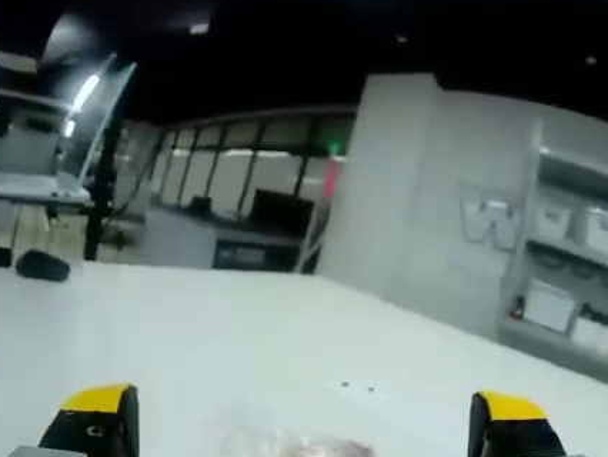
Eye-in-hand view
Q: Give me the difference in range between pixel (414, 253) and pixel (67, 380), the first being farther. Reply in plain English.
A: Pixel (414, 253) sits 2.19m further back.
Q: How do pixel (398, 72) and pixel (444, 424) compare, which is closer to the camera? Reply in plain English.
A: Pixel (444, 424) is in front.
Q: Is it pixel (408, 190) or pixel (481, 296) that's closer to the camera? Reply in plain English.
A: The nearer one is pixel (481, 296).
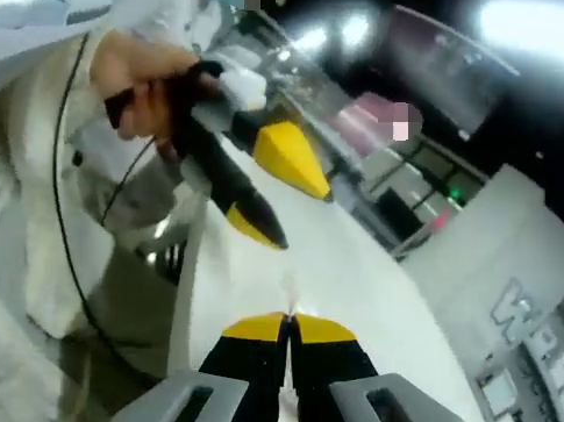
Q: Give me the difference in range between pixel (450, 145) and pixel (306, 165), the first being farther. Reply in plain English.
A: Pixel (450, 145) sits 3.23m further back.
Q: How do pixel (311, 97) and pixel (125, 135) compare, which is closer to the camera? Reply in plain English.
A: Pixel (125, 135) is in front.
Q: Is it pixel (107, 241) or pixel (398, 106) that's closer to the camera? Reply in plain English.
A: The nearer one is pixel (107, 241).
